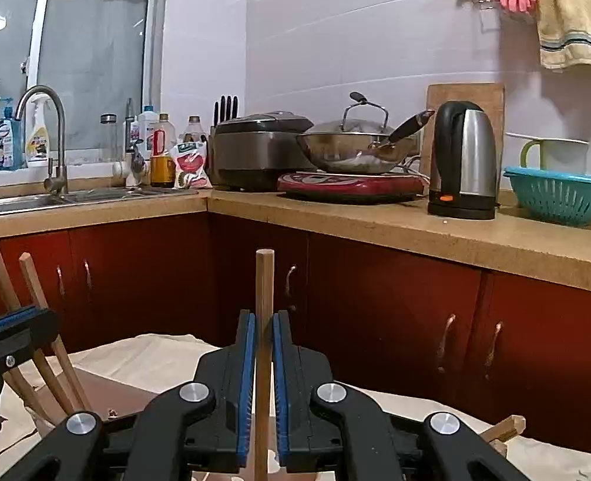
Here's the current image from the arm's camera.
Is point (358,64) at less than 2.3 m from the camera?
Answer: yes
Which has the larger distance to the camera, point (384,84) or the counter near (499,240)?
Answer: point (384,84)
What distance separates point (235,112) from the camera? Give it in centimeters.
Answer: around 128.3 cm
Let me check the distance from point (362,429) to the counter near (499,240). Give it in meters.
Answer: around 0.503 m
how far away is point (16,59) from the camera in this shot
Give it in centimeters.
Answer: around 101.7 cm
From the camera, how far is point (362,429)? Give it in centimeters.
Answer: around 6.9 cm
